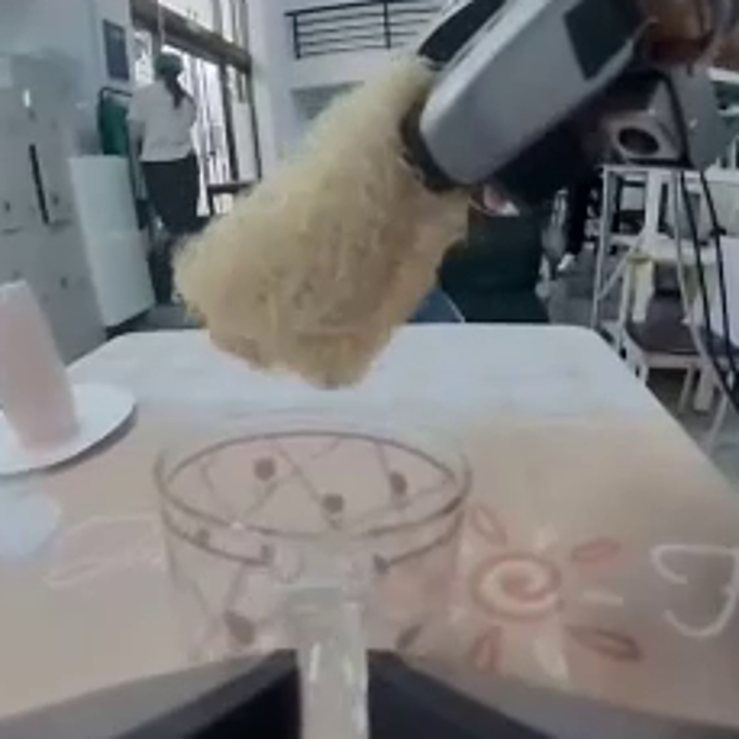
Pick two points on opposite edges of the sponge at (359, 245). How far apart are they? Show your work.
Physical span ≈ 5.2 cm
Endpoints: (279, 162), (418, 306)
Apparent span = √((418 − 279)² + (306 − 162)²) = 200 px
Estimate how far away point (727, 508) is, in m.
0.227
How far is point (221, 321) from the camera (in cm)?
11.5
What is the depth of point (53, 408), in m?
0.359
